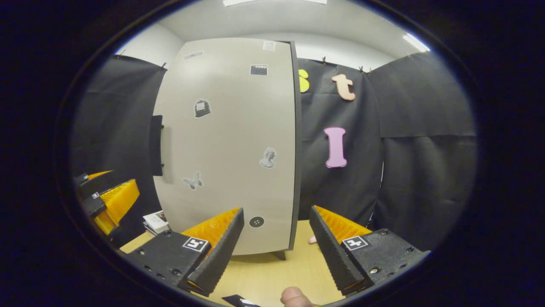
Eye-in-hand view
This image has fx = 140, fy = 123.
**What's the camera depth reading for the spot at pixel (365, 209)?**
That's 0.849 m.

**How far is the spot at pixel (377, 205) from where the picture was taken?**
Roughly 0.820 m.

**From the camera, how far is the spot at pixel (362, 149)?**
The camera is 0.829 m from the spot at pixel (362, 149).

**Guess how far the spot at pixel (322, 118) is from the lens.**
0.848 m.

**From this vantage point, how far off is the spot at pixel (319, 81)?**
Close to 0.833 m.

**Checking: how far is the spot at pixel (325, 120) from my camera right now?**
Maybe 0.848 m.

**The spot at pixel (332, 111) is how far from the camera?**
I'd estimate 0.843 m.

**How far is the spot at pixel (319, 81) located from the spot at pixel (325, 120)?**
Looks like 0.357 m.

